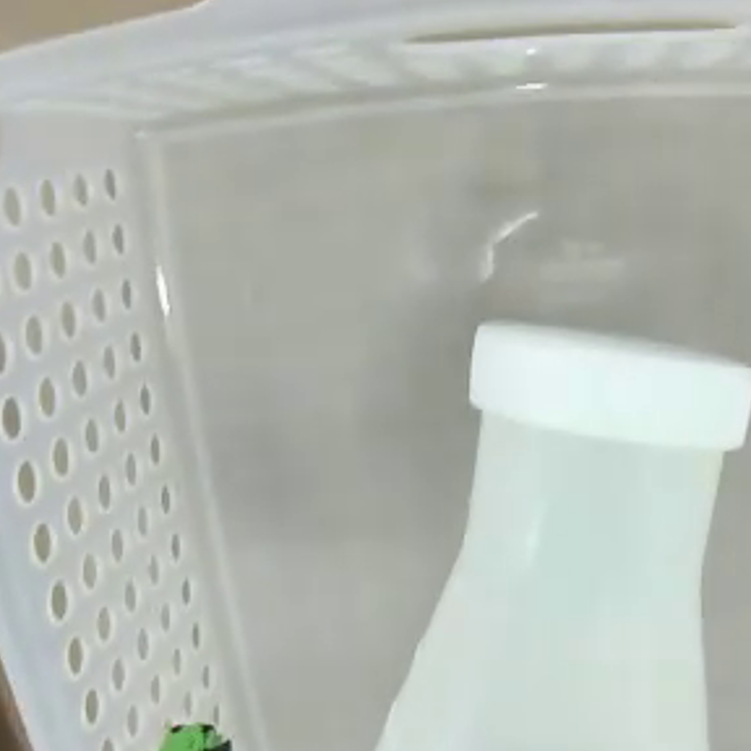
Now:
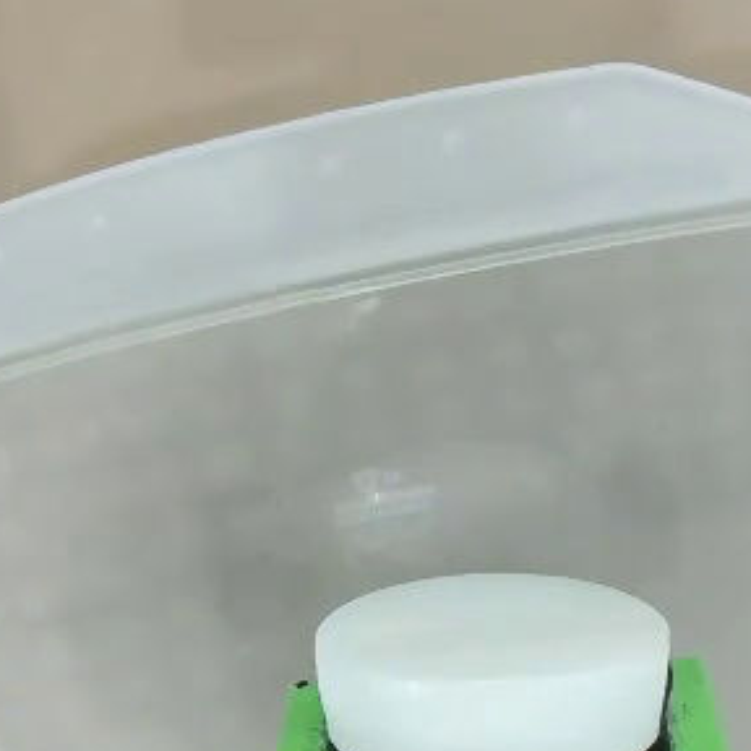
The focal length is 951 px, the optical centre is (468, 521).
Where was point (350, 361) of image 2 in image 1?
[579, 151]
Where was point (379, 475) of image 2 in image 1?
[587, 244]
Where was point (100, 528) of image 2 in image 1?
[350, 257]
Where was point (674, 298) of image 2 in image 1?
out of view
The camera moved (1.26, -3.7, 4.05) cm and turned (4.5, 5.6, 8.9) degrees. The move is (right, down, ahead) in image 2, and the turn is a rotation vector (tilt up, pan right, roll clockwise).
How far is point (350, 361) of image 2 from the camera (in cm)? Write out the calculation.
Same point in image 1: (579, 151)
Lens distortion: too large to triangulate
Depth by eye ≈ 15.3 cm
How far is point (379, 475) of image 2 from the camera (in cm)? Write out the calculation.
Same point in image 1: (587, 244)
Lens distortion: too large to triangulate
Depth by eye ≈ 15.9 cm
